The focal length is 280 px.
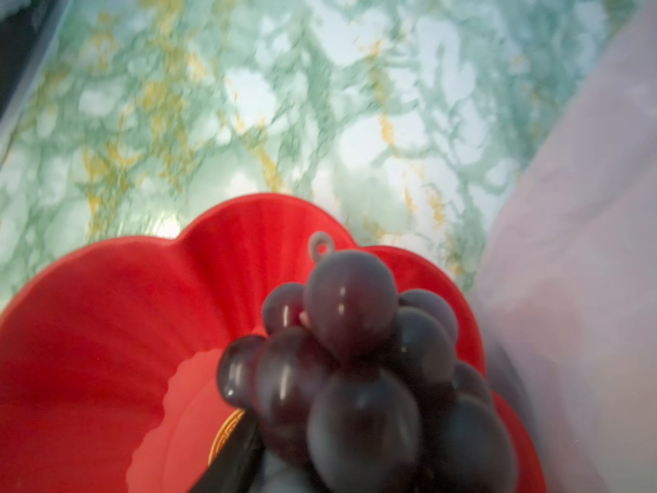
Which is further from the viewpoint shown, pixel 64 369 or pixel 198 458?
pixel 198 458

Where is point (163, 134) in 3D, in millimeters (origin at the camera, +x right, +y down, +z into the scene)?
(-113, -72, 186)

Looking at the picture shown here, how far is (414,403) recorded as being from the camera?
6.2cm

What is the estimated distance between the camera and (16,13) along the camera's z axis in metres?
0.181

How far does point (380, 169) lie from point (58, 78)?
22.9 cm

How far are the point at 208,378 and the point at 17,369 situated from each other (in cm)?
7.6

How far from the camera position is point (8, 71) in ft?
0.568

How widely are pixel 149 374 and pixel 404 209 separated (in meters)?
0.185

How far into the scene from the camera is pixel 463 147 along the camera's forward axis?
23.2 cm

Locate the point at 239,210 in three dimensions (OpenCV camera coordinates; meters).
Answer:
(-0.042, -0.016, 0.129)

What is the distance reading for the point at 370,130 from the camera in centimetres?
21.8

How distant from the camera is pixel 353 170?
8.17 inches

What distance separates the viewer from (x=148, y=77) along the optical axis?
19.2cm

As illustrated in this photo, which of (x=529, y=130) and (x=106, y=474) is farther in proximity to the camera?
(x=529, y=130)

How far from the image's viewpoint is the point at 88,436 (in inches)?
4.87

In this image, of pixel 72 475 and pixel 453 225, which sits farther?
pixel 453 225

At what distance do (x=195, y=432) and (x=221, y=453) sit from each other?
0.102 metres

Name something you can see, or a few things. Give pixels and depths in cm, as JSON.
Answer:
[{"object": "red flower-shaped plate", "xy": [84, 342], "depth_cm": 12.0}]
